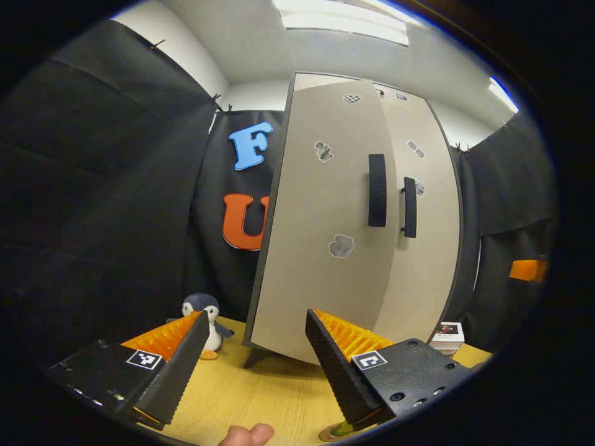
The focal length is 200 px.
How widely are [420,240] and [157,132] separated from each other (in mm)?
905

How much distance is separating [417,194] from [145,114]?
87.7 centimetres

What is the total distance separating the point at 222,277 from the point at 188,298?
14.27 inches

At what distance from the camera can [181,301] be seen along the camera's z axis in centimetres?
77.3

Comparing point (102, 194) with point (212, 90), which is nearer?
point (102, 194)

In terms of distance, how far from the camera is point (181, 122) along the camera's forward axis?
658mm

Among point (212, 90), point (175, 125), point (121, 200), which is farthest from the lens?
point (212, 90)

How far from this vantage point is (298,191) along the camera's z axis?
1.209 feet

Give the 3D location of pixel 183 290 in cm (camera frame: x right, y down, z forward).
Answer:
(-53.7, 38.1, 79.2)

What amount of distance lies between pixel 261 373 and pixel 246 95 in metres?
2.281

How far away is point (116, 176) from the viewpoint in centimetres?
41.0

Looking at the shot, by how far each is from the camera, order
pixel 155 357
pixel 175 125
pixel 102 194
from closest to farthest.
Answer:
1. pixel 155 357
2. pixel 102 194
3. pixel 175 125

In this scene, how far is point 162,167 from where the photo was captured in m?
0.607

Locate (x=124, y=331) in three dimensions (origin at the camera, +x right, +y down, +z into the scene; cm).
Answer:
(-60.0, 46.1, 40.1)

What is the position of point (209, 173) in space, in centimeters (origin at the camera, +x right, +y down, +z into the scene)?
(-41.8, -28.1, 86.7)

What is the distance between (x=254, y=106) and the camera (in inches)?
59.77

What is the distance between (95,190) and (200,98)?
74.1cm

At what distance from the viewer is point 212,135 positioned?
897mm

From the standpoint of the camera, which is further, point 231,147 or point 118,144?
point 231,147

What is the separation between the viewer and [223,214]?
34.40 inches

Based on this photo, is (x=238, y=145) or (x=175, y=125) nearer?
(x=175, y=125)

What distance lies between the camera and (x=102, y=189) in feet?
1.205

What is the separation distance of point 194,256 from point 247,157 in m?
0.606
